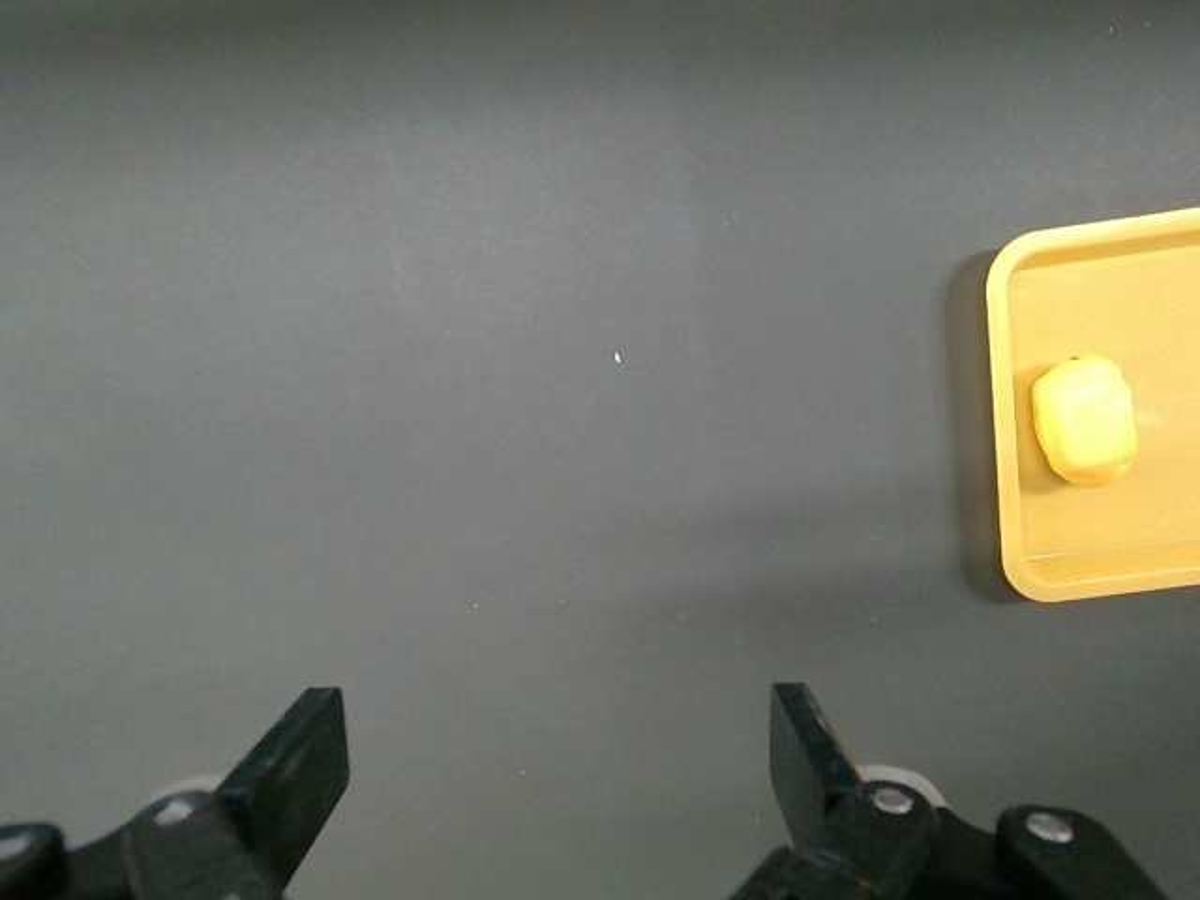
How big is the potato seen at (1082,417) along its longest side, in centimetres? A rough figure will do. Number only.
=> 9
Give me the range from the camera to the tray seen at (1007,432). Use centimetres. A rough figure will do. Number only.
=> 51
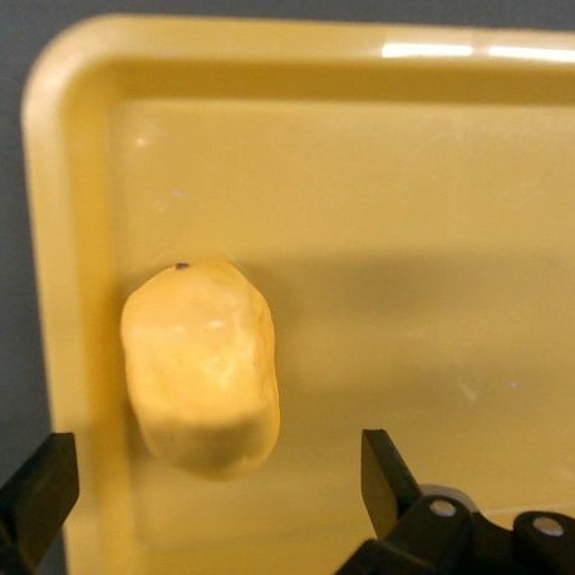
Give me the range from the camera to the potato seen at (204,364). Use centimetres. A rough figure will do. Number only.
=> 17
